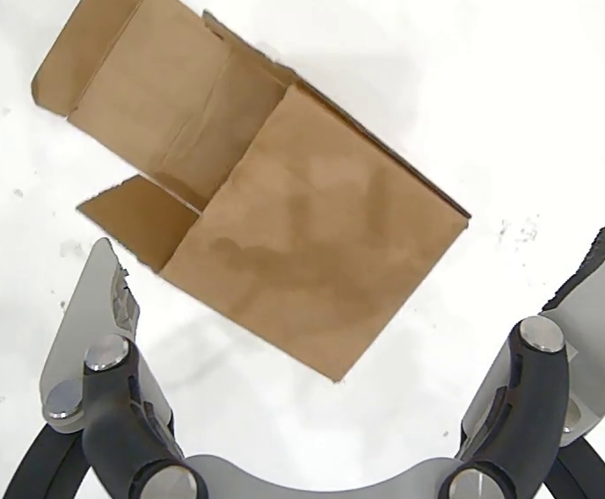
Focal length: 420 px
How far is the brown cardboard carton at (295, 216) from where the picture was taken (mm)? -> 143 mm.
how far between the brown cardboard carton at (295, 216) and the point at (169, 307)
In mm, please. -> 133 mm.
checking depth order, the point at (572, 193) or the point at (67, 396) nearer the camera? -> The point at (67, 396).
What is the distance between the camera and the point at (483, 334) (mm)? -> 255 mm.
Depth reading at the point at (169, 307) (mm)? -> 246 mm.
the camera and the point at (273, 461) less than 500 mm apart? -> Yes.
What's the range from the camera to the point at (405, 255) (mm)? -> 149 mm.
